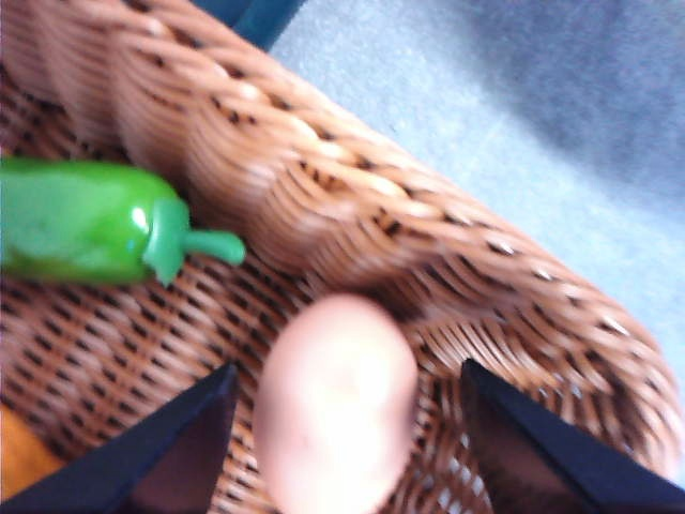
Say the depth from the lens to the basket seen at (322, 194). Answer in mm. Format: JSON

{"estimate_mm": 111}

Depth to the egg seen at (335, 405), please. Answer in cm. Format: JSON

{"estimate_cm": 11.6}

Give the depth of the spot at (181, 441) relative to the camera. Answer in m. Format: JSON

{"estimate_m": 0.090}

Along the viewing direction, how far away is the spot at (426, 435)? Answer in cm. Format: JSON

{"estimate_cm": 16.4}

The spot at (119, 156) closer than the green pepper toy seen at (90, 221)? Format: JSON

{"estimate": false}

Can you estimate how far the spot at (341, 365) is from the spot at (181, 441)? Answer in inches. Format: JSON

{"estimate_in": 1.6}

